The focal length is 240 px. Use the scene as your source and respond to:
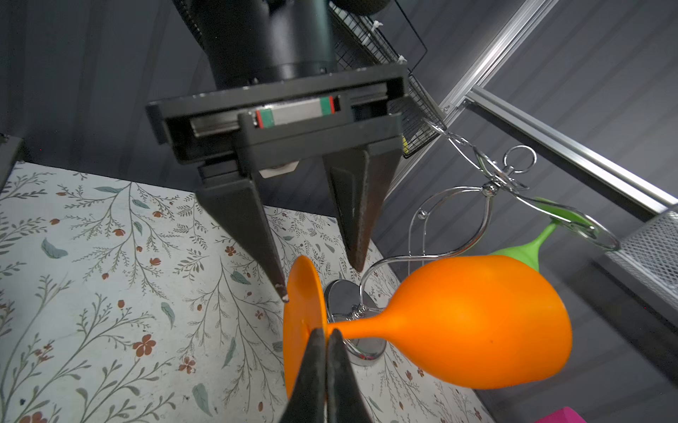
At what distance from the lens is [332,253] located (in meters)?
0.563

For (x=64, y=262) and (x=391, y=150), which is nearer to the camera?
(x=391, y=150)

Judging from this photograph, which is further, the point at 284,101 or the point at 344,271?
the point at 344,271

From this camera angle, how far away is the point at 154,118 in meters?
0.074

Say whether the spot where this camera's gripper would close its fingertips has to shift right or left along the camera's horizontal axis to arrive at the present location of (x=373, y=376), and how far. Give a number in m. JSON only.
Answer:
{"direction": "right", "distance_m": 0.077}

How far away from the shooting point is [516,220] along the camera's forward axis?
0.539 metres

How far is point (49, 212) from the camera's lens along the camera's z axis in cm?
27.5

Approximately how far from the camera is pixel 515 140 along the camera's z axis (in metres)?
0.561

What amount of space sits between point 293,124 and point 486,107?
67.3cm

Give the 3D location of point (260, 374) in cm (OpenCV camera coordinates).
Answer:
(-8.0, 19.2, 28.8)

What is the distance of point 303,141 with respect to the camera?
0.089m

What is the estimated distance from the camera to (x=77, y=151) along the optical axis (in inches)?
13.94

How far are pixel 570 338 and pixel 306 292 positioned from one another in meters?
0.128

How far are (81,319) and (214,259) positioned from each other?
0.151 meters

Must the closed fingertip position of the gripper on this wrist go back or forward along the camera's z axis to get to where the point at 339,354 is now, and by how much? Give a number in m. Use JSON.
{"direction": "back", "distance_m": 0.018}

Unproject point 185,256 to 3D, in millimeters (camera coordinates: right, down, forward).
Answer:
(-200, 67, 338)

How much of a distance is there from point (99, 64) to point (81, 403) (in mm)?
352

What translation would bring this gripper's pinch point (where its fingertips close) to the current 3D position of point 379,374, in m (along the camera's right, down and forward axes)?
(0.088, 0.211, 0.299)

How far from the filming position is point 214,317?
30.3 centimetres

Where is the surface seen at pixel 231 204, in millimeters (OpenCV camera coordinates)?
(-36, -1, 90)

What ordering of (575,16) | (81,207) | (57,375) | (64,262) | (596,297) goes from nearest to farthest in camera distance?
1. (57,375)
2. (64,262)
3. (81,207)
4. (596,297)
5. (575,16)

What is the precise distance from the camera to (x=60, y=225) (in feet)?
0.895

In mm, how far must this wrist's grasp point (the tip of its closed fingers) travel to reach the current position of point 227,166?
77

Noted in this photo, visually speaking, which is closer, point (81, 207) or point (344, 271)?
point (81, 207)

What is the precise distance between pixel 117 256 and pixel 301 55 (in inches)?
13.00

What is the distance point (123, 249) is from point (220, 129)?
0.310m

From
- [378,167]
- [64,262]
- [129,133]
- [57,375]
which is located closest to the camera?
[378,167]
